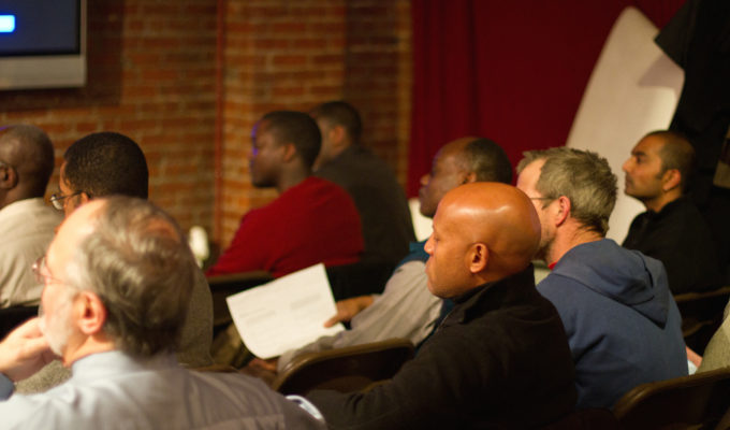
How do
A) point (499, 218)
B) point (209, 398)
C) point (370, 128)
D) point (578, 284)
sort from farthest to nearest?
point (370, 128), point (578, 284), point (499, 218), point (209, 398)

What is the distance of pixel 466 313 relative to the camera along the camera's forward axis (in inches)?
150

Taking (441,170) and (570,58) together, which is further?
(570,58)

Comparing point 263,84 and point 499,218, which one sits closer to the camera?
point 499,218

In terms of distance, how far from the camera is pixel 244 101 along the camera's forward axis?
10344 mm

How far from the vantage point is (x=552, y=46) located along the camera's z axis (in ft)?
33.1

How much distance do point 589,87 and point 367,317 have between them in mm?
4222

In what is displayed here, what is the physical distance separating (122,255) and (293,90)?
7.97m

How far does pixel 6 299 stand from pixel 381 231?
310 centimetres

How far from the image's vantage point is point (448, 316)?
3895 millimetres

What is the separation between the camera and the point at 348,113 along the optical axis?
9422mm

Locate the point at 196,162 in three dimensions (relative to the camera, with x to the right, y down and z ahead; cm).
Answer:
(-95, -29, 1073)

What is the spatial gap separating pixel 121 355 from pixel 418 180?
8.72 m

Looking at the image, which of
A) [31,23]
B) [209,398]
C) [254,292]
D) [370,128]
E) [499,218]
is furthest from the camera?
[370,128]

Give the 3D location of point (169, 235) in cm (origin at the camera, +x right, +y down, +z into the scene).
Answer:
(-28, 3, 266)

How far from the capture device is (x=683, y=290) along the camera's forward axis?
6816 mm

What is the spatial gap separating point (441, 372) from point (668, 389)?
815 mm

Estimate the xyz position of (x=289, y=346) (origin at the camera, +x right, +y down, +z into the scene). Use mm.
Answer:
(-231, 401, 5781)

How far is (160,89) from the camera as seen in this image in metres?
10.3

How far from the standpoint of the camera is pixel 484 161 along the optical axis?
6.29m

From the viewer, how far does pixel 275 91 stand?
34.0 feet

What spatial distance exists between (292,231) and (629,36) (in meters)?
2.57

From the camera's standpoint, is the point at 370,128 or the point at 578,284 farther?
the point at 370,128
